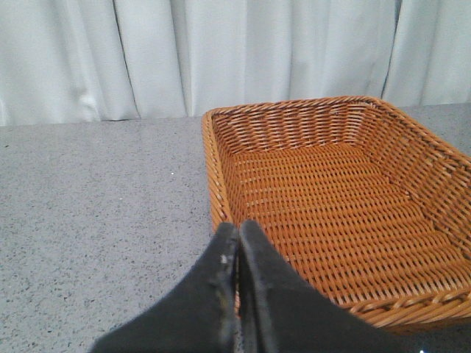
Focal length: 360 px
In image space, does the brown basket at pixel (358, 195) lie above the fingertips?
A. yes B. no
A
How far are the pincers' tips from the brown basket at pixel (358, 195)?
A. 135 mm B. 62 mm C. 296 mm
C
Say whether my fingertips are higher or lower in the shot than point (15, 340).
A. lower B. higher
B
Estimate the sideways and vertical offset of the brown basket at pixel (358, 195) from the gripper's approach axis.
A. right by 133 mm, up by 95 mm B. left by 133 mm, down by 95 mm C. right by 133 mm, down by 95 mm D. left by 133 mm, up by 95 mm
C
